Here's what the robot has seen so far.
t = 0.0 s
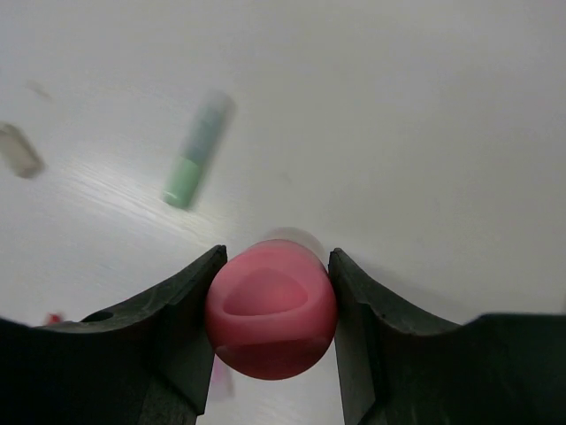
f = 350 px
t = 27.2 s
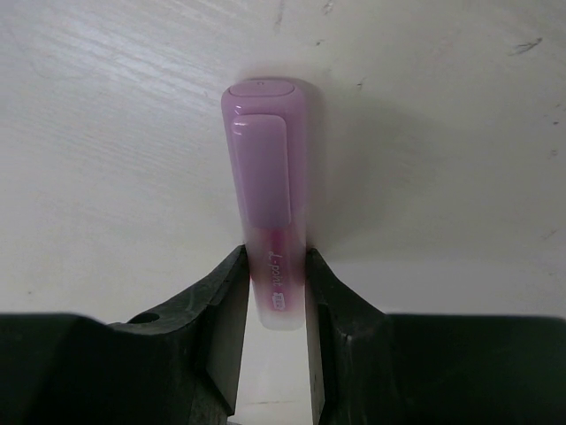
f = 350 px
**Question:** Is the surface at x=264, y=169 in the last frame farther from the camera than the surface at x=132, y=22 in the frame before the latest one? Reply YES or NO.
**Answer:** NO

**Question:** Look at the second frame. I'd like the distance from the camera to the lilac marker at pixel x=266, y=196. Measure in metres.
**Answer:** 0.109

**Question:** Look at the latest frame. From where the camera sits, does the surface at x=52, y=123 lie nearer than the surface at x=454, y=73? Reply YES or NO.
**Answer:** NO

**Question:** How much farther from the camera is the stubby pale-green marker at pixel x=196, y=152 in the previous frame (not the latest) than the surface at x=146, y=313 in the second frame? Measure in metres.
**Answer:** 0.247

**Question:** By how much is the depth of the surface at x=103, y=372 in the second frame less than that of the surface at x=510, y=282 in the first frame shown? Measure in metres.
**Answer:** 0.276

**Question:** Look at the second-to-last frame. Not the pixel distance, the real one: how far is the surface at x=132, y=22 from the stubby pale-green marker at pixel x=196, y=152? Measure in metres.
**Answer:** 0.149

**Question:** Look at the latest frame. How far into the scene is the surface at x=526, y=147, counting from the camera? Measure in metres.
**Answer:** 0.104

